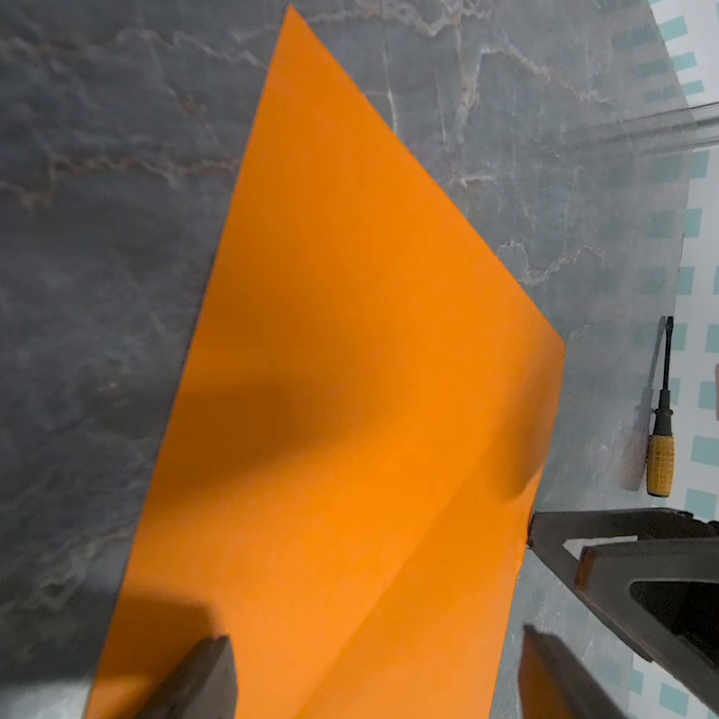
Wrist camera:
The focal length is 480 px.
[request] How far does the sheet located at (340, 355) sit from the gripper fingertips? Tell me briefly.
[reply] The sheet located at (340, 355) lies roughly 2.5 inches from the fingertips.
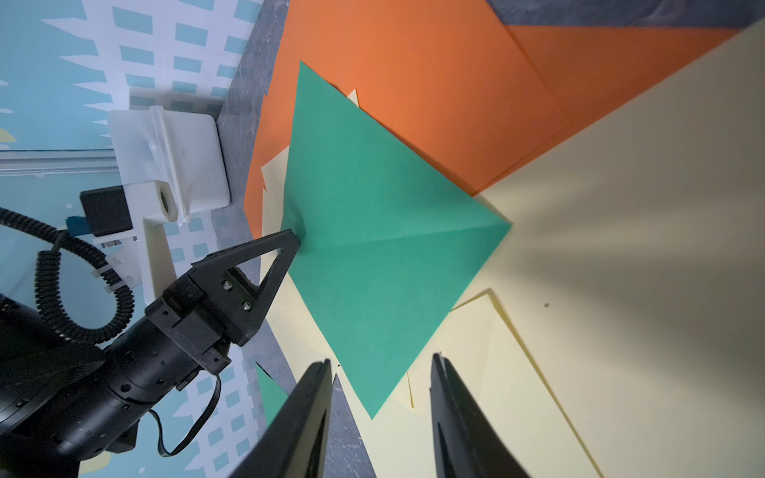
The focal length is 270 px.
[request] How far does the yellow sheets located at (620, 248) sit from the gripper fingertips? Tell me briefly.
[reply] The yellow sheets located at (620, 248) lies roughly 3.5 inches from the fingertips.
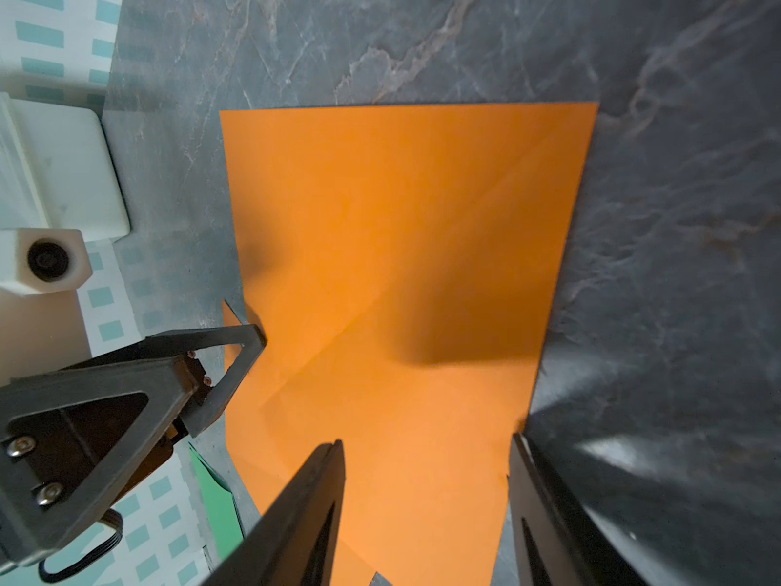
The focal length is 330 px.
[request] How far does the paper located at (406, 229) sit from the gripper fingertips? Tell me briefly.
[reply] The paper located at (406, 229) lies roughly 2.7 inches from the fingertips.
